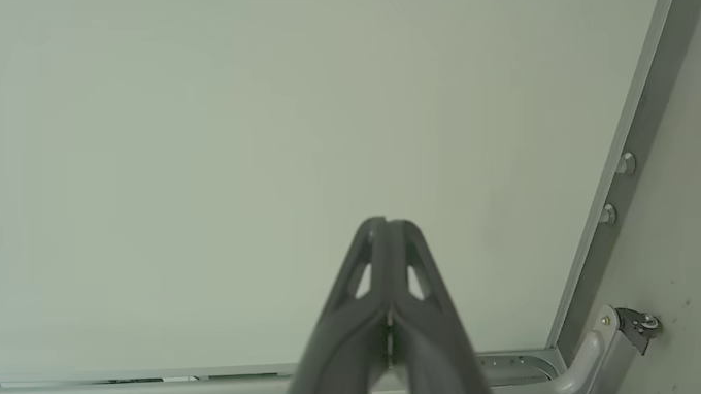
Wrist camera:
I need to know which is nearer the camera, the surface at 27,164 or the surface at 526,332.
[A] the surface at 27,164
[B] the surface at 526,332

[A] the surface at 27,164

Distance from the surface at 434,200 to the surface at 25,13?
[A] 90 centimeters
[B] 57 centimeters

[B] 57 centimeters

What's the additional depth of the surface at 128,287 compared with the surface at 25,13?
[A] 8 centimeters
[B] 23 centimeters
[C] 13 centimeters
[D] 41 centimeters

[B] 23 centimeters

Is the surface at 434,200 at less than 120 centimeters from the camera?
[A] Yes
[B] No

[A] Yes

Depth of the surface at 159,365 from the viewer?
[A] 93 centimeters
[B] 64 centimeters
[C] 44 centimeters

[A] 93 centimeters

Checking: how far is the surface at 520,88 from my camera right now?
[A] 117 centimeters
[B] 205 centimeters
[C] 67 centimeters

[C] 67 centimeters

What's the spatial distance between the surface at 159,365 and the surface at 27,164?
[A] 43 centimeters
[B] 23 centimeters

[A] 43 centimeters

